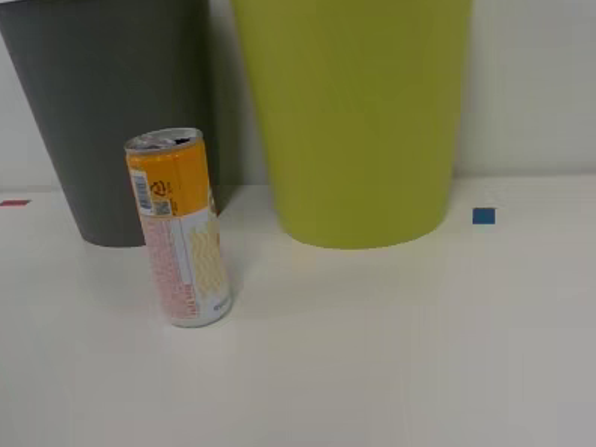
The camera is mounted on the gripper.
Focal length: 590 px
Can you tell whether the can at pixel x=181, y=228 is broader than 0.029 m? True or false? True.
What distance is the can at pixel x=181, y=228 from the camera at, in metres? Round it. 0.39 m.
Find the distance between the gray bin at pixel x=118, y=107 and the camera. [metres] Round it. 0.50 m.
What's the real length of the can at pixel x=181, y=228, longest dimension, in metres? Round it. 0.14 m.
How far into the scene is the light green bin at pixel x=360, y=85, counting from the camera, in metres? Round it. 0.43 m.
